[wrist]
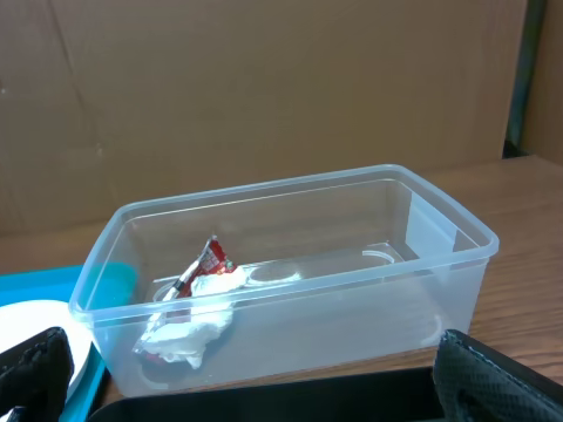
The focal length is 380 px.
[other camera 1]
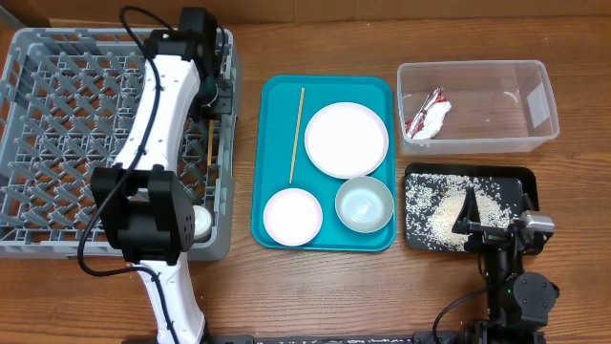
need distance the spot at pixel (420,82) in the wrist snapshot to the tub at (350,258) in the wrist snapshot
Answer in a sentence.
I'd say 324 mm.
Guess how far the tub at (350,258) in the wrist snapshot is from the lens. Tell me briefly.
Roughly 447 mm from the viewpoint.
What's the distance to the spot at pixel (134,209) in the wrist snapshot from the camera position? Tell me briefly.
Estimated at 392 mm.
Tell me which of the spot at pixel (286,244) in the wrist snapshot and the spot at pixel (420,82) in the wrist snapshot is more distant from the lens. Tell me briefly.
Probably the spot at pixel (420,82) in the wrist snapshot.
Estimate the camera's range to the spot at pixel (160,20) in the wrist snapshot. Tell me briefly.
496 mm.
